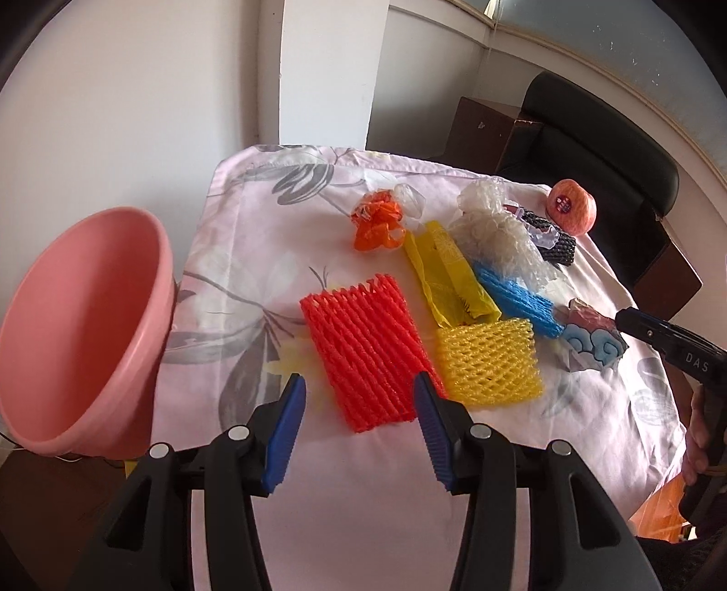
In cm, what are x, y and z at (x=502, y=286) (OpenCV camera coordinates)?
(10.0, -0.7, 18.6)

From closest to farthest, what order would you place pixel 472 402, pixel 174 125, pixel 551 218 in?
pixel 472 402 < pixel 551 218 < pixel 174 125

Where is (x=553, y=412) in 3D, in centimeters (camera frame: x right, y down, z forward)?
(13.9, 8.3, 15.8)

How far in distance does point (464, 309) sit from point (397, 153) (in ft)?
3.980

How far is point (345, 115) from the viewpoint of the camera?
22.99 inches

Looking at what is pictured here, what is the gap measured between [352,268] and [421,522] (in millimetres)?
179

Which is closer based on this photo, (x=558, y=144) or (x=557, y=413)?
(x=557, y=413)

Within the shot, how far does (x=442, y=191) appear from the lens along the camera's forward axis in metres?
0.318

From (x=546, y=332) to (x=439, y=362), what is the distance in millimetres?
101

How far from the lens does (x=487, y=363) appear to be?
16.2 centimetres

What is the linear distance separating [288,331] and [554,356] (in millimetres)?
208

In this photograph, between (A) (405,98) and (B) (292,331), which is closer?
(B) (292,331)

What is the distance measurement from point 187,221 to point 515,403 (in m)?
0.729

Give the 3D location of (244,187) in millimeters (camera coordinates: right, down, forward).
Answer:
(-124, -115, 262)

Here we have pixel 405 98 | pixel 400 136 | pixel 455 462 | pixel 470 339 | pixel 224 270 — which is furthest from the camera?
pixel 400 136

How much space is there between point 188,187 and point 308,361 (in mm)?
595

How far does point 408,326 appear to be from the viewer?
15.9 centimetres

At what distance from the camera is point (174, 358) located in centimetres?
13.8

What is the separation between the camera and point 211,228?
0.709ft

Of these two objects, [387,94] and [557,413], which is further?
[387,94]

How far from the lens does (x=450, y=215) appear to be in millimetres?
286

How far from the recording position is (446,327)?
0.179 meters

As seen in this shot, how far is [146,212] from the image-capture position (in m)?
0.174
